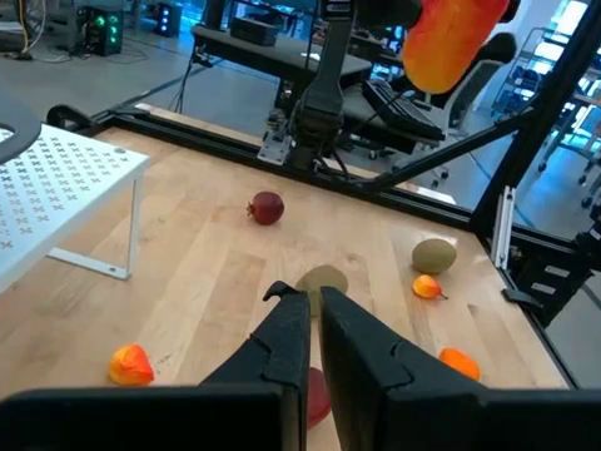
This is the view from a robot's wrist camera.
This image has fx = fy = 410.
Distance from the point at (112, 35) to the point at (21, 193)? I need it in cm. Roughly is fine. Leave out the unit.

512

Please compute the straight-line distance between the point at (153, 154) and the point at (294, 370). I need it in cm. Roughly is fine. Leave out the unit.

69

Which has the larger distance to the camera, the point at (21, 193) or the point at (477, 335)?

point at (477, 335)

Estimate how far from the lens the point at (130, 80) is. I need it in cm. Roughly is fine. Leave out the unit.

387

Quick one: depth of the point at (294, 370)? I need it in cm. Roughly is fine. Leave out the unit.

6

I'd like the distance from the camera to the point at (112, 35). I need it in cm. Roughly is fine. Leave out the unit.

447

